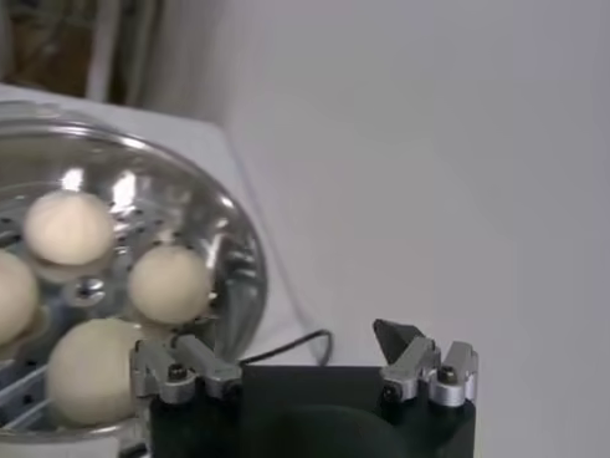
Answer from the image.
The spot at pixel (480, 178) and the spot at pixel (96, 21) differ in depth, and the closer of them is the spot at pixel (480, 178).
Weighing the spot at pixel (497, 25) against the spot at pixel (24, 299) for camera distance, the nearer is the spot at pixel (24, 299).
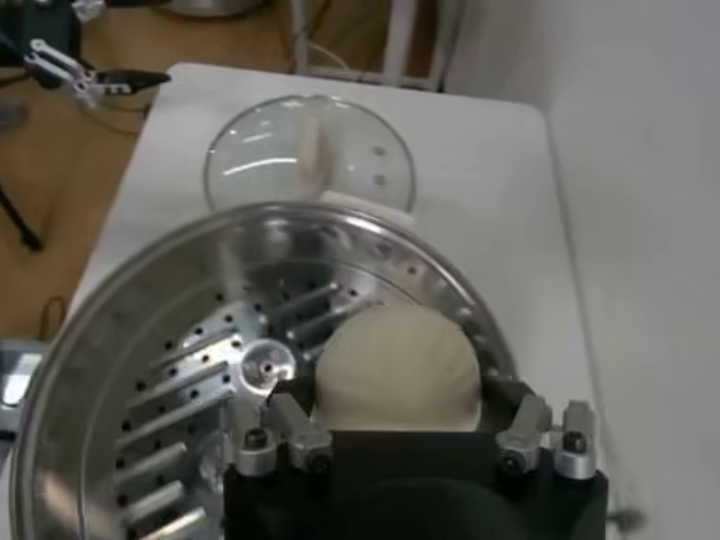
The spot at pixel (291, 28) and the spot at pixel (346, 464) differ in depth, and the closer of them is the spot at pixel (346, 464).
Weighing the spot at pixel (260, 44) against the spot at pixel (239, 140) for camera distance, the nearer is the spot at pixel (239, 140).
